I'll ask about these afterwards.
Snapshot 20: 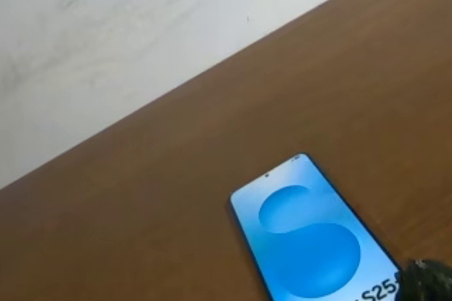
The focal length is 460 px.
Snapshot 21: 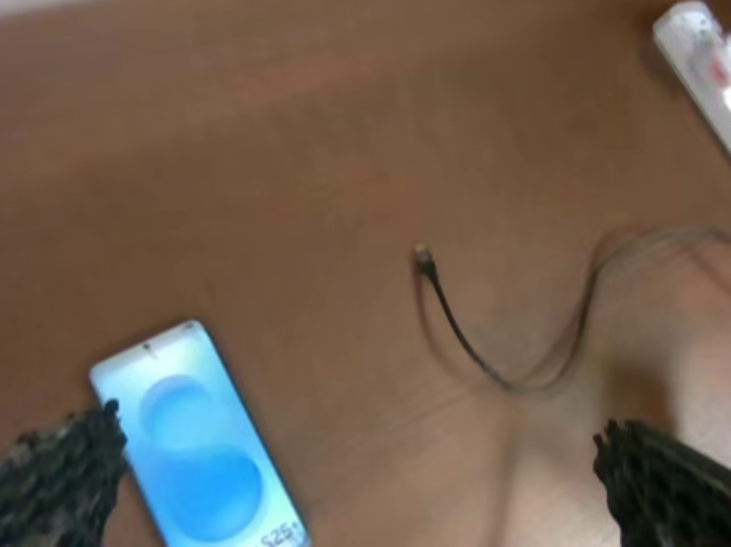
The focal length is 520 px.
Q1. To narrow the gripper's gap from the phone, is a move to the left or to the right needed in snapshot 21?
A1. left

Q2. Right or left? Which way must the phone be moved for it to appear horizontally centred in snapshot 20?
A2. left

